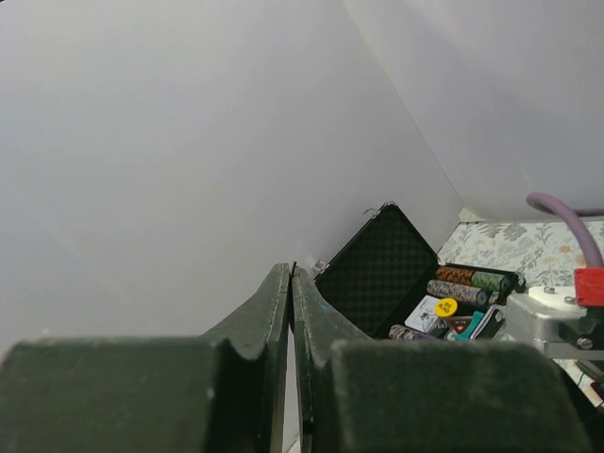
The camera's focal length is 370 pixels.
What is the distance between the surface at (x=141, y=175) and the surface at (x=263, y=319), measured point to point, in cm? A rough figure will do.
around 65 cm

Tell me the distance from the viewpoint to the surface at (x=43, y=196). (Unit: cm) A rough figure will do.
around 60 cm

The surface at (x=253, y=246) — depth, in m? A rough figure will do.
around 0.77 m

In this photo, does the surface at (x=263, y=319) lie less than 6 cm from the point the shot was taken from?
no

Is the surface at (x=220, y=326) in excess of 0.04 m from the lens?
yes

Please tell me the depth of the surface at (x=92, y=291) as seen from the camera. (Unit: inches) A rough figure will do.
around 25 in

